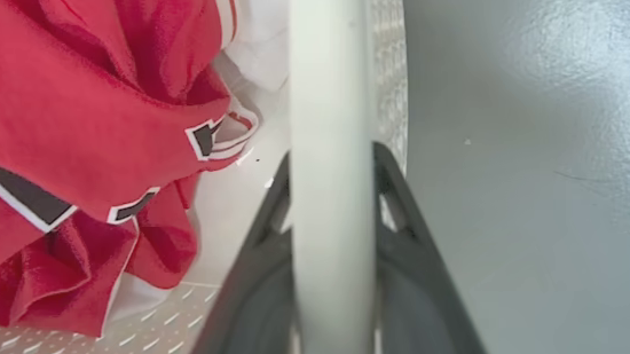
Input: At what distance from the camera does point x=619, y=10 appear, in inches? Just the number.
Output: 7.8
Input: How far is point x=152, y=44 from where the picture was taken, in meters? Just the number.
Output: 0.182
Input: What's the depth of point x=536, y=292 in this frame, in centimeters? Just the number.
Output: 24.0
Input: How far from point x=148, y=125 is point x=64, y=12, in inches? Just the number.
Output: 1.6
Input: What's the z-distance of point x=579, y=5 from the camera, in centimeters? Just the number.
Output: 20.1
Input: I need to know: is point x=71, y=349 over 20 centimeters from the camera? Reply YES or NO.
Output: YES
